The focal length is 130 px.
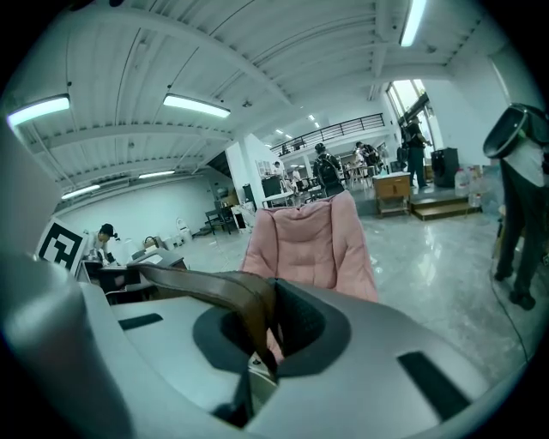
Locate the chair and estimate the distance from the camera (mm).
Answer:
(314, 241), 718 mm

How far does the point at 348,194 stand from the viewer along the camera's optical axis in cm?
64.7

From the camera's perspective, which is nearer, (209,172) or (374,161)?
(374,161)

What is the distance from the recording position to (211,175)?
5.061 metres

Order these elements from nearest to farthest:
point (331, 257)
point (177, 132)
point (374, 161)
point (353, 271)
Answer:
point (353, 271), point (331, 257), point (177, 132), point (374, 161)

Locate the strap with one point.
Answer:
(214, 290)

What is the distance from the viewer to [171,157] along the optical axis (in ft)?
10.387

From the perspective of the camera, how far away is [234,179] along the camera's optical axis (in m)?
3.911

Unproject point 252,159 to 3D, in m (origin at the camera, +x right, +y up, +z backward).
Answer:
(-0.623, 1.541, -3.314)

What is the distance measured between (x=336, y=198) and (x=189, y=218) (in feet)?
17.555

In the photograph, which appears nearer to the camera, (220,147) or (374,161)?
(374,161)

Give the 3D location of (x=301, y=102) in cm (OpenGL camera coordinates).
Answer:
(53.7, 237.3, -214.3)

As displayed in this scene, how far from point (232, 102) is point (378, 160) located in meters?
3.765

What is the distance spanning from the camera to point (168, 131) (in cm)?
184.2

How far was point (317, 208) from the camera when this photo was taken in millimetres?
732

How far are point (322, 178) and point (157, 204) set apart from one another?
5.322 meters

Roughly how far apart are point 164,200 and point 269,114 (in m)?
4.557

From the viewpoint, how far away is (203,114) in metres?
2.022

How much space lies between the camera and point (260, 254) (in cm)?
73.0
